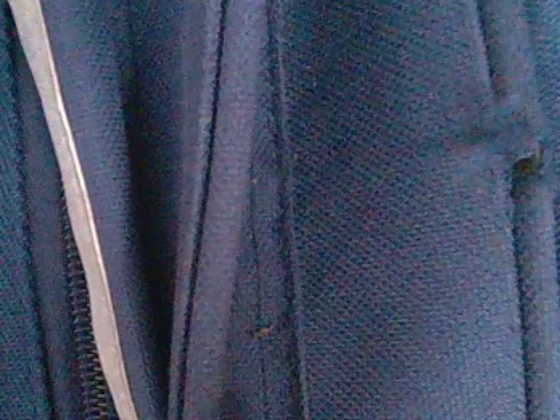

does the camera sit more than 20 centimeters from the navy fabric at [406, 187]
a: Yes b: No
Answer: b
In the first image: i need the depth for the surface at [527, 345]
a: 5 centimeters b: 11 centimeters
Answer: b
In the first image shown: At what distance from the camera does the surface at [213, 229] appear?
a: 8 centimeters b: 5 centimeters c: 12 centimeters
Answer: a
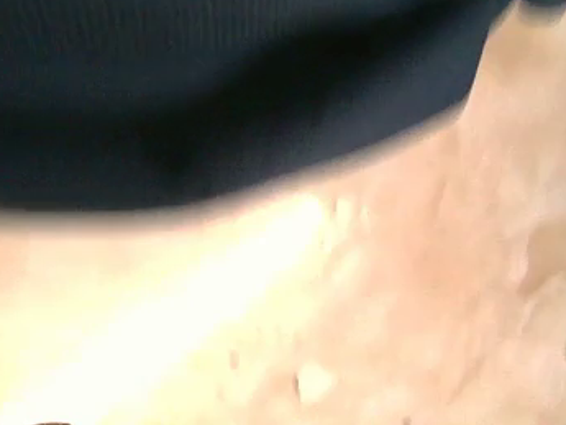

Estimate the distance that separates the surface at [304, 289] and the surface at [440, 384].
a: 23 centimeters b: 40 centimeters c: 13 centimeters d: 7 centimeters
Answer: d
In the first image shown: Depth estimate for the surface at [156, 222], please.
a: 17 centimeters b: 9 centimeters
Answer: b
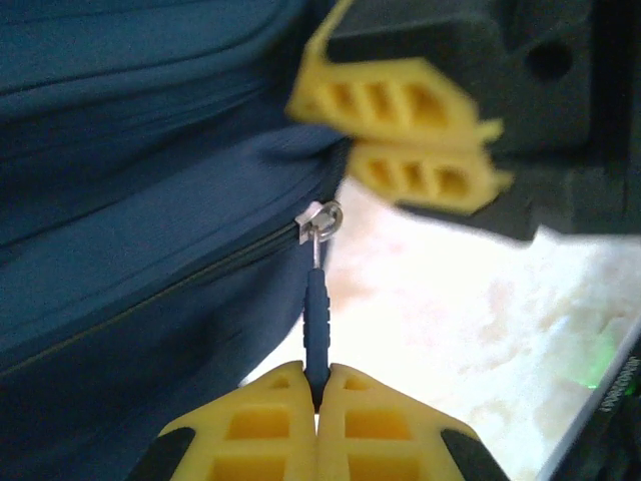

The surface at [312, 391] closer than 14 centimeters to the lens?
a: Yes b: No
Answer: a
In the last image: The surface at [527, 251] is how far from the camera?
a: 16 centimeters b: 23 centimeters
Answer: b
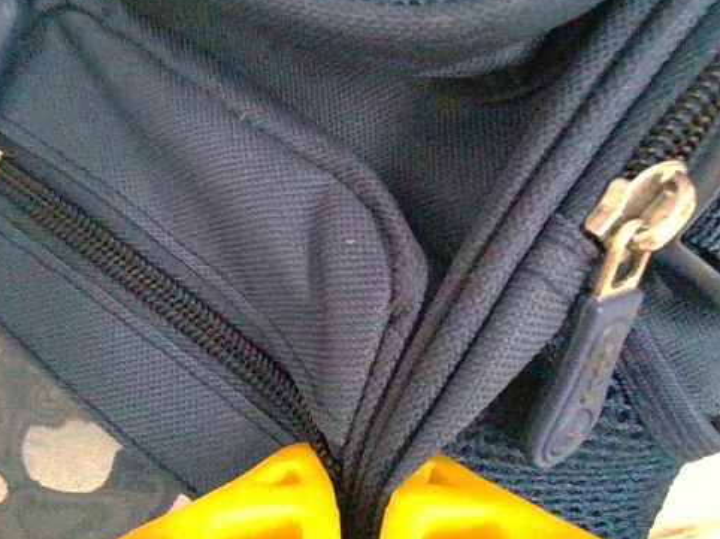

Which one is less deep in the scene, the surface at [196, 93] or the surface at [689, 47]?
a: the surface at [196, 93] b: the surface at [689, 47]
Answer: b
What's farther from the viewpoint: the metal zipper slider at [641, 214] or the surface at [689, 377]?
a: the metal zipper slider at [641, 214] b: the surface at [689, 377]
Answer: b
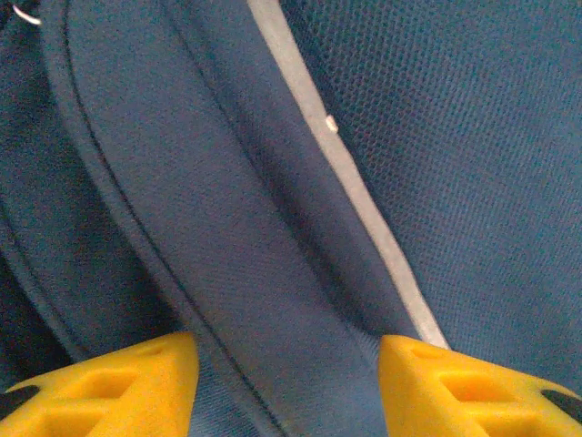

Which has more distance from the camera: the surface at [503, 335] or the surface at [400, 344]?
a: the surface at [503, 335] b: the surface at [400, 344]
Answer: a
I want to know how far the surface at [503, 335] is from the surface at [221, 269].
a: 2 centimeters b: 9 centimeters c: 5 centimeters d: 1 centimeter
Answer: b
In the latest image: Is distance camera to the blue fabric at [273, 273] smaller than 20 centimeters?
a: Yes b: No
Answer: a
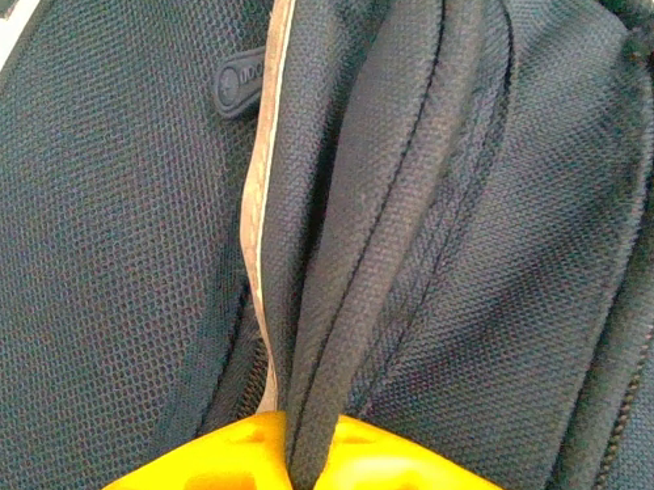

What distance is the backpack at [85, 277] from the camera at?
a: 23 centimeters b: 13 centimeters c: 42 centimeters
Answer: b
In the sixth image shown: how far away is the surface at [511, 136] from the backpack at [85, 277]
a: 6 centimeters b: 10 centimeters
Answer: b
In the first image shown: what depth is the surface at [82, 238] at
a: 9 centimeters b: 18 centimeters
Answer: a
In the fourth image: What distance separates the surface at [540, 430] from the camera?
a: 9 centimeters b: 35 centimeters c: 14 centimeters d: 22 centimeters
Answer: a
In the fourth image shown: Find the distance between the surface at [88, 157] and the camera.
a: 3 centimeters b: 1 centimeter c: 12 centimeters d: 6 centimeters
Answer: c
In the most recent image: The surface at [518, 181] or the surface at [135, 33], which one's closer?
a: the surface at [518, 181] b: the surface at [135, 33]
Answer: a
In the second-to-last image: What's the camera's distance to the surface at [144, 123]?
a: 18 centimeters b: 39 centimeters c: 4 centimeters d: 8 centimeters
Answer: d
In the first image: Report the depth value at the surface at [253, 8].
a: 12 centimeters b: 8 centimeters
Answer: b
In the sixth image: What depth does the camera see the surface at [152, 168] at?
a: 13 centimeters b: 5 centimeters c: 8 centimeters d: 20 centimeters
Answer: a
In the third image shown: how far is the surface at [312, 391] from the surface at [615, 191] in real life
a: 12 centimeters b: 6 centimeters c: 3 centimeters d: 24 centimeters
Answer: b
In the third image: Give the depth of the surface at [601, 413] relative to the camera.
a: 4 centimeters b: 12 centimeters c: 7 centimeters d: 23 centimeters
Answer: d
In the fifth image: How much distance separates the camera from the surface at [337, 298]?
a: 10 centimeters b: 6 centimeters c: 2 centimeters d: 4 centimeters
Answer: a
